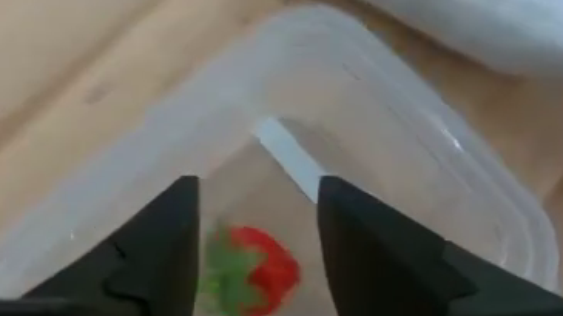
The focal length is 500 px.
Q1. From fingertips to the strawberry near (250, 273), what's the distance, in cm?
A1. My estimate: 7.4 centimeters.

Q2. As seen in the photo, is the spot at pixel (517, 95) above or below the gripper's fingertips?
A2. In the photo, the spot at pixel (517, 95) is above the gripper's fingertips.

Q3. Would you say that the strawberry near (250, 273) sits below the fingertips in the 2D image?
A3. Yes.

